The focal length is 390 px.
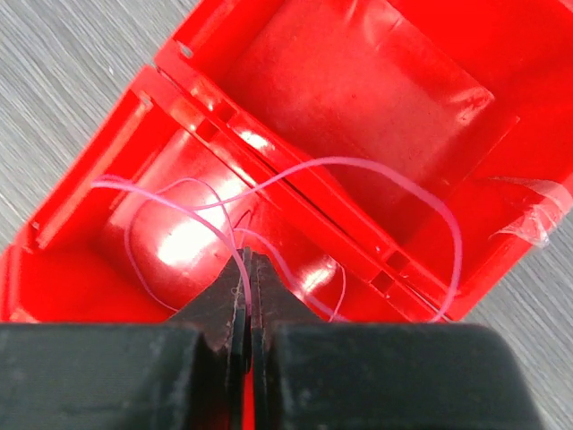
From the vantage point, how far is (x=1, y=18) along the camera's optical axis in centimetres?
21.7

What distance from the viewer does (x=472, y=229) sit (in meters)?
0.177

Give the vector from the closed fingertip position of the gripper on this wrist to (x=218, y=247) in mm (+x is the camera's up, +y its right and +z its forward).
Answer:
(-2, -27, 82)

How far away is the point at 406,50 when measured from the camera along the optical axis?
220 mm

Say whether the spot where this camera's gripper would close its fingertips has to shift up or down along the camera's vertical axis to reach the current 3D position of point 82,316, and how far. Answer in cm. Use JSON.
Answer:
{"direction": "down", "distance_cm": 3.1}

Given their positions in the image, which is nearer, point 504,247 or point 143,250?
point 504,247

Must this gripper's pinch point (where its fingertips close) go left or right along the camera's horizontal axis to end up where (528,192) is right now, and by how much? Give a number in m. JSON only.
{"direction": "right", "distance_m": 0.110}

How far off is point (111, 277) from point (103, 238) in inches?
0.97

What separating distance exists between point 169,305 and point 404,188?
0.514 ft

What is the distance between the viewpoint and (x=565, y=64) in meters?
0.167

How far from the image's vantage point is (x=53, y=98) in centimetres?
22.2

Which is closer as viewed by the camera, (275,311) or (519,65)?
(275,311)

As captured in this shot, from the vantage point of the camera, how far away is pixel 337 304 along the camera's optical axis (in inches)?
8.80

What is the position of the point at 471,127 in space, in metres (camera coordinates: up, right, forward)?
(0.049, 0.103, 0.225)

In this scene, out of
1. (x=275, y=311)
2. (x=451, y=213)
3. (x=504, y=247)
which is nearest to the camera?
(x=275, y=311)

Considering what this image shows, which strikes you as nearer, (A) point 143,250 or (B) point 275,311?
(B) point 275,311

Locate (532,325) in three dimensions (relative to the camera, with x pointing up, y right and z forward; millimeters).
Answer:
(-66, 145, 239)

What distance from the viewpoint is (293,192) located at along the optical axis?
0.494 ft

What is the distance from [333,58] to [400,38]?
0.124 feet

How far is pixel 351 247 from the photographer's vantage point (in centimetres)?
15.2

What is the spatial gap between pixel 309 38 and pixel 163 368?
21.9cm

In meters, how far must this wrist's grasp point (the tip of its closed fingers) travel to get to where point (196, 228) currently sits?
0.091

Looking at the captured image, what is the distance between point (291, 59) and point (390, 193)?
0.313 ft

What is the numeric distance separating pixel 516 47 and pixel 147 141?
0.179 metres

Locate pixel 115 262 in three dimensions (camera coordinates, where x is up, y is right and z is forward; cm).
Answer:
(-3.0, -10.5, 23.1)

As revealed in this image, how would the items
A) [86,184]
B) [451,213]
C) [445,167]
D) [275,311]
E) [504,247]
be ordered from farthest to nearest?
[445,167] > [451,213] > [86,184] > [504,247] > [275,311]

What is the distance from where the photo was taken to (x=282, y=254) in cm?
22.7
